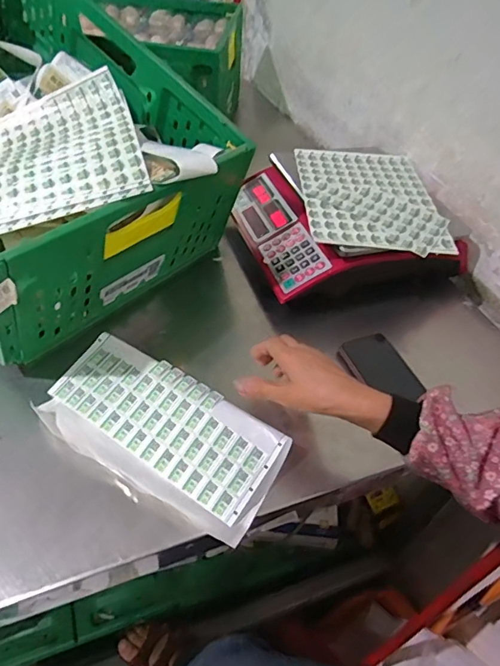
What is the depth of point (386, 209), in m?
0.751
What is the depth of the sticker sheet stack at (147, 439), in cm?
54.1
